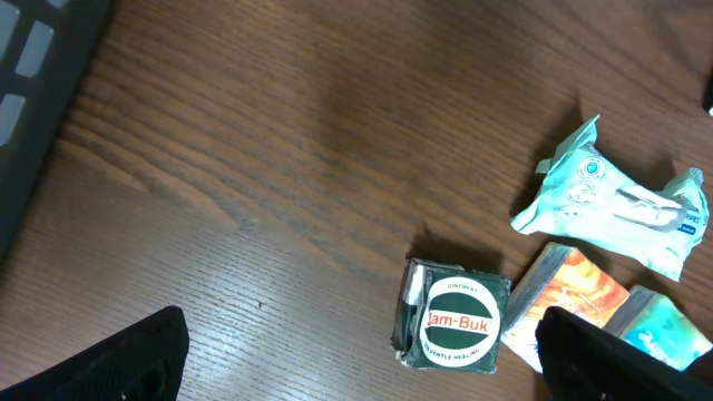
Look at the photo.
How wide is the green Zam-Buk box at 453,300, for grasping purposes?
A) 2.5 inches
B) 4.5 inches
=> A
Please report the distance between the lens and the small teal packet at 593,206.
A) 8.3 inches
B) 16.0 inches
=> A
